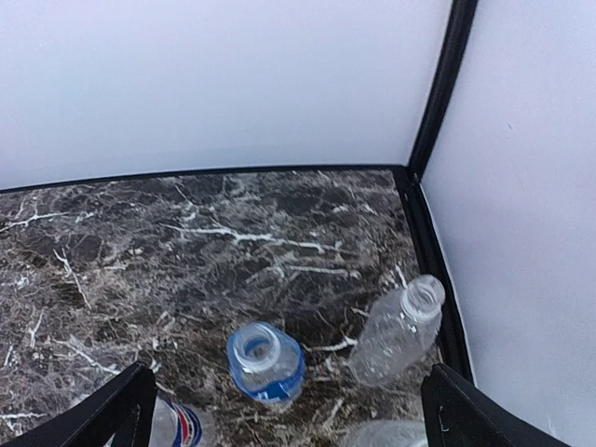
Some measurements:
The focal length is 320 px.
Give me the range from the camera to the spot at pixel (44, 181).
Looks like 61.0 centimeters.
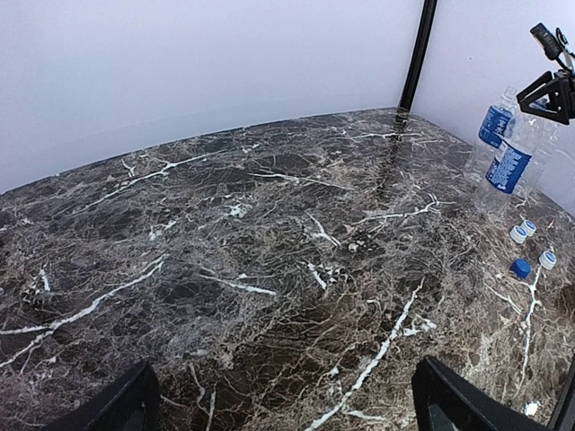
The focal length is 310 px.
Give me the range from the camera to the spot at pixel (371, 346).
Looks like 27.3 centimeters.
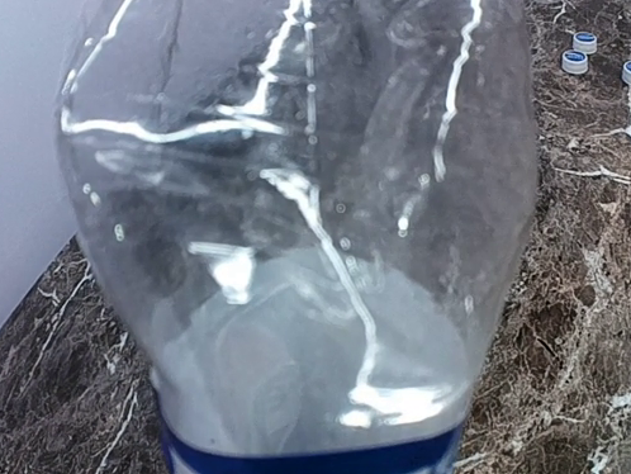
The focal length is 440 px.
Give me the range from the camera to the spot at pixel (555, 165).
Looks like 33.7 centimeters.
